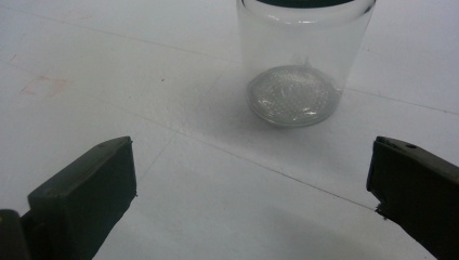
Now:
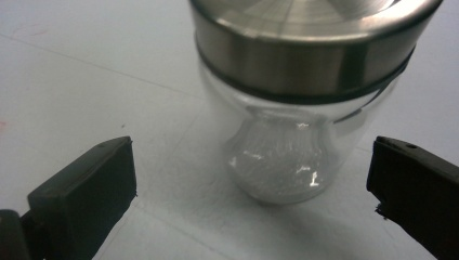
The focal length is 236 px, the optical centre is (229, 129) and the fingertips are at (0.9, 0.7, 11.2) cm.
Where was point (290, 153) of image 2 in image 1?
[300, 94]
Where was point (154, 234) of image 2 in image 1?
[192, 149]
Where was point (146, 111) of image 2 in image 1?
[181, 69]
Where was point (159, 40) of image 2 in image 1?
[189, 20]
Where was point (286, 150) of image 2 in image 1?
[297, 93]
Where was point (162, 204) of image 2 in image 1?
[198, 130]
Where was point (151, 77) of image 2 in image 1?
[183, 46]
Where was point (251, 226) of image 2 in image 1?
[269, 142]
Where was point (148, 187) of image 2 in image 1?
[186, 120]
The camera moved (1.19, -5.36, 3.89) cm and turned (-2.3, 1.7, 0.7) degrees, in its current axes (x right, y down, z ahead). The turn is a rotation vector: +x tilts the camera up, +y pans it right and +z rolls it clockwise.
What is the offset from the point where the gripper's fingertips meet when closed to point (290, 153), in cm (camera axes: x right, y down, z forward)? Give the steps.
Same point in image 1: (300, 94)
Lens distortion: small
Without the rotation = (300, 94) rotated by (2.3, -1.7, -0.7) degrees = (292, 84)
Shift in y = 84 - 153 = -69 px
Pixels from centre = 84 - 129 = -45 px
Depth = (focal length * move down - pixels from centre * move ahead) / shift = (236 * (-5.36) - (-45) * 3.89) / (-69) = (-1264.96 - (-175.05)) / (-69) = -1089.91 / (-69) = 15.8 cm
Right of the camera = (x - centre x) * depth / focal length = (290 - 229) * 15.8 / 236 = 4.1 cm
Down from the camera = (y - centre y) * depth / focal length = (153 - 129) * 15.8 / 236 = 1.6 cm
Offset = (right, down, depth) - fingertips = (4.1, 1.6, 15.8) - (0.9, 0.7, 11.2) = (3.2, 0.9, 4.6) cm
If I closed now, would that point be between the fingertips? no
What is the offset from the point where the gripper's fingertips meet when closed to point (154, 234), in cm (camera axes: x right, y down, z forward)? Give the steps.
Same point in image 1: (192, 149)
Lens distortion: small
Without the rotation = (192, 149) rotated by (2.3, -1.7, -0.7) degrees = (185, 140)
Shift in y = 140 - 234 = -94 px
Pixels from centre = 140 - 129 = 11 px
Depth = (focal length * move down - pixels from centre * move ahead) / shift = (236 * (-5.36) - 11 * 3.89) / (-94) = (-1264.96 - 42.79) / (-94) = -1307.75 / (-94) = 13.9 cm
Right of the camera = (x - centre x) * depth / focal length = (154 - 229) * 13.9 / 236 = -4.4 cm
Down from the camera = (y - centre y) * depth / focal length = (234 - 129) * 13.9 / 236 = 6.2 cm
Offset = (right, down, depth) - fingertips = (-4.4, 6.2, 13.9) - (0.9, 0.7, 11.2) = (-5.3, 5.5, 2.7) cm
If I closed now, would that point be between the fingertips? no
